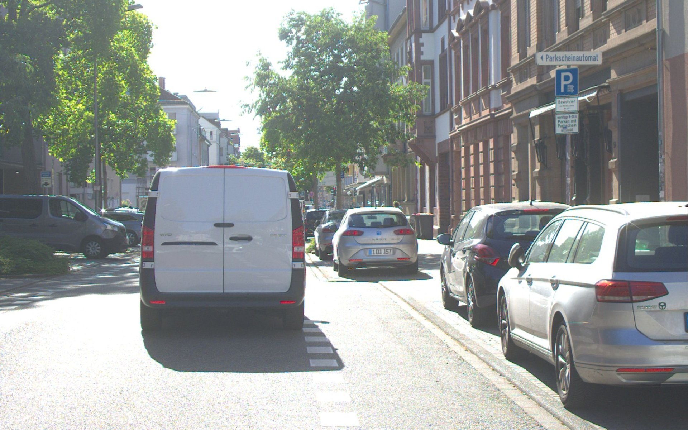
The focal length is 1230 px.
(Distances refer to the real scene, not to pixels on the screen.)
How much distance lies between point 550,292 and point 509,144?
27.9 metres

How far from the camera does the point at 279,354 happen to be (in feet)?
39.4

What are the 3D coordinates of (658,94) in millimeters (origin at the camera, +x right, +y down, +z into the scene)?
(5731, -2095, 22232)

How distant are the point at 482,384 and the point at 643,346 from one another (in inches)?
98.3

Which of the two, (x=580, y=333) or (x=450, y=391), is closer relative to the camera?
(x=580, y=333)

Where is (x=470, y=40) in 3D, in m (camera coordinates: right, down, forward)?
(4.65, -6.13, 44.44)

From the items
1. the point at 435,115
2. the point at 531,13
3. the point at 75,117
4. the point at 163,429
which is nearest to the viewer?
the point at 163,429

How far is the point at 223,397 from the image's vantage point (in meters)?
9.43

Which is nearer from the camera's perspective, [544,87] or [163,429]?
[163,429]

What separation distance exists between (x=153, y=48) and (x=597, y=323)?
38.5 metres

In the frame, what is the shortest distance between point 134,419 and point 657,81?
15780 millimetres

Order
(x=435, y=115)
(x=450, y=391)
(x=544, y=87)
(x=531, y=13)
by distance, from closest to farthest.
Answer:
(x=450, y=391), (x=544, y=87), (x=531, y=13), (x=435, y=115)

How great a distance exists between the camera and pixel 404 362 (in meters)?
11.6

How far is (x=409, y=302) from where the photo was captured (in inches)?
732

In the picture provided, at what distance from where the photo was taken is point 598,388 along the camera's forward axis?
8556 mm

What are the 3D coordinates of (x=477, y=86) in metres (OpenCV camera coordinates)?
(4.74, -4.29, 42.83)

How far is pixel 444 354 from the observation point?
12.2m

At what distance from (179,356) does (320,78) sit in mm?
28514

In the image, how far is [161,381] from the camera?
402 inches

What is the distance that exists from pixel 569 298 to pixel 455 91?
40.5 meters

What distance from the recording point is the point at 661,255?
8.23m

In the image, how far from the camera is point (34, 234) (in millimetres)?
30048

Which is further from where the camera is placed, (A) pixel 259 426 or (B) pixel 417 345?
(B) pixel 417 345
